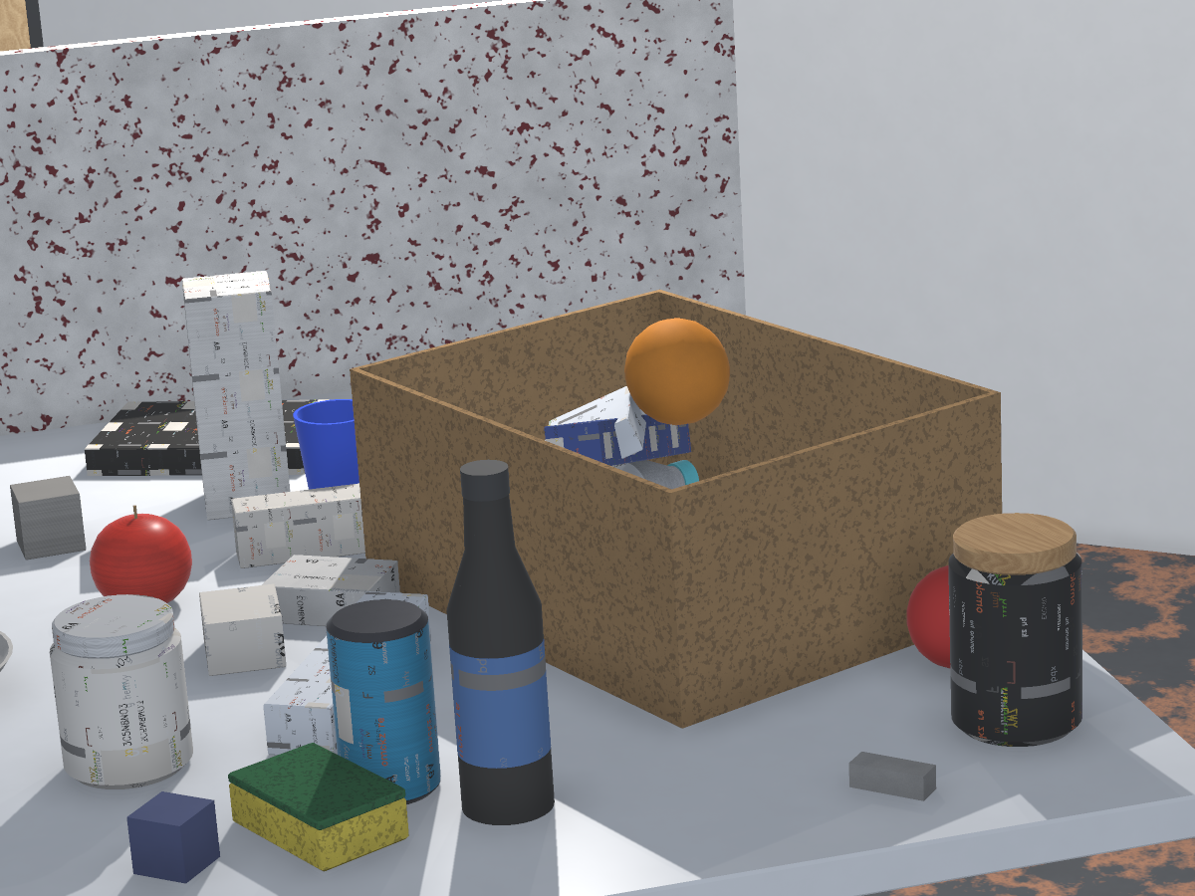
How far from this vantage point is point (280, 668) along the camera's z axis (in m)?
2.16

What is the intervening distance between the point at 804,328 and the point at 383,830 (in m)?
3.11

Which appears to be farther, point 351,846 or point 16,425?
point 16,425

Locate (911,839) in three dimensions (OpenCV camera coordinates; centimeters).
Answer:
(19.5, 24.3, 184.4)

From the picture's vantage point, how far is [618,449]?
88.04 inches

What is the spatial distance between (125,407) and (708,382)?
2.243 feet

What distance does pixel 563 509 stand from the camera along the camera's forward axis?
2078mm

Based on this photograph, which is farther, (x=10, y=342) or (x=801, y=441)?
(x=10, y=342)

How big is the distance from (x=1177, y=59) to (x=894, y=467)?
257.0 centimetres

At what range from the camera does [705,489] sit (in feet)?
6.51

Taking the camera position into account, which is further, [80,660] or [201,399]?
[201,399]

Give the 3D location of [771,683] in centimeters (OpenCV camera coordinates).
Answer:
(12.0, 16.3, 206.2)

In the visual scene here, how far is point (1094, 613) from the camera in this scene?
4.53 meters

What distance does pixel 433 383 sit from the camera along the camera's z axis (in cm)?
232.0

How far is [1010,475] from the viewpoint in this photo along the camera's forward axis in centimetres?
483.0

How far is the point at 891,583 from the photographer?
83.09 inches

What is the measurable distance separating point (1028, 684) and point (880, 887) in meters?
0.19
